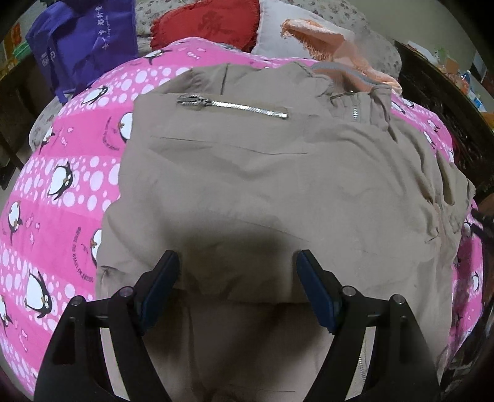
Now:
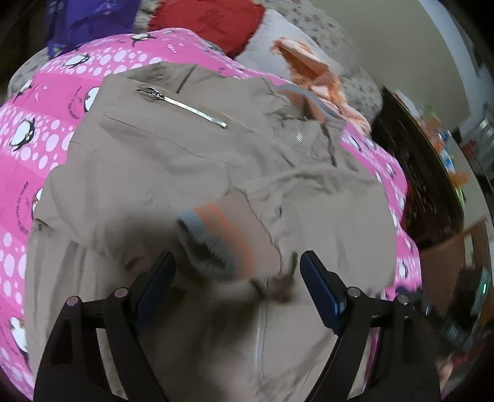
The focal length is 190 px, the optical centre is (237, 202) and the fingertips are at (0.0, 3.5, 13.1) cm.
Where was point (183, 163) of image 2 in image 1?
[255, 165]
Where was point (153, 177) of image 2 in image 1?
[227, 188]
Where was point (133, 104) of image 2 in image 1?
[179, 117]
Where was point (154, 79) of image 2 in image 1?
[192, 87]
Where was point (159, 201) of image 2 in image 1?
[240, 211]
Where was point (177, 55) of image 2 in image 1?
[202, 60]
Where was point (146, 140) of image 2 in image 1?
[207, 151]
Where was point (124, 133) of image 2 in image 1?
[180, 150]
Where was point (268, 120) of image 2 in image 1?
[321, 102]
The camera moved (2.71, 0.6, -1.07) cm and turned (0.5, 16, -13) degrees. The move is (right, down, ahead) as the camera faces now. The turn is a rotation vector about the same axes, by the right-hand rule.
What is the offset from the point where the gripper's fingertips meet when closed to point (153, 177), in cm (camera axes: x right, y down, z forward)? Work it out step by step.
In image 1: (227, 188)
Lens distortion: too large to triangulate
Depth by eye ≈ 15.0 cm
Right of the camera ≈ -7.2 cm
Down from the camera ≈ -2.1 cm
From the fingertips = (right, down, depth) - fingertips = (-7.2, -2.1, 15.0) - (0.0, 3.5, 13.1) = (-7.2, -5.6, 1.9) cm
Between the fingers? no
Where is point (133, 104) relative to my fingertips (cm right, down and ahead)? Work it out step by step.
In image 1: (179, 117)
Lens distortion: too large to triangulate
Depth by eye ≈ 14.6 cm
Right of the camera ≈ -10.1 cm
Down from the camera ≈ -9.5 cm
From the fingertips = (right, down, depth) - fingertips = (-10.1, -9.5, 14.6) - (0.0, 3.5, 13.1) = (-10.1, -13.0, 1.5) cm
Between the fingers? no
